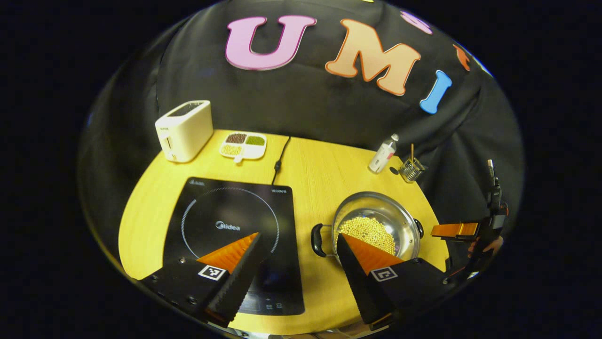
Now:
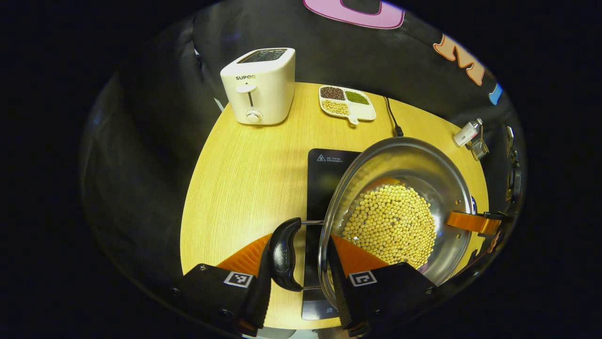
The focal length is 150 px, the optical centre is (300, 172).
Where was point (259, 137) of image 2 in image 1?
[174, 170]
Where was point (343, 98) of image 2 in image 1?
[242, 142]
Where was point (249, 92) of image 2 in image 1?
[166, 139]
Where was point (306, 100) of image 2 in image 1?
[214, 145]
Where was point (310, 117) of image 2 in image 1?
[211, 157]
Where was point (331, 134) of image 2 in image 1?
[219, 170]
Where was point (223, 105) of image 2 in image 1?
hidden
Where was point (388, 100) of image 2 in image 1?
[290, 140]
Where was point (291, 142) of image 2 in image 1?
[189, 174]
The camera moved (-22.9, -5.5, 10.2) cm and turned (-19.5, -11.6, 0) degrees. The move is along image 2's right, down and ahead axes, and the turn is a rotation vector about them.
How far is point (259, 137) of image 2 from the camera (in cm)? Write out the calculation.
In image 1: (174, 170)
Lens distortion: too large to triangulate
Depth by eye: about 28.7 cm
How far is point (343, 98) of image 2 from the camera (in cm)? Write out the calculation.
In image 1: (242, 142)
Lens distortion: too large to triangulate
Depth by eye: about 36.5 cm
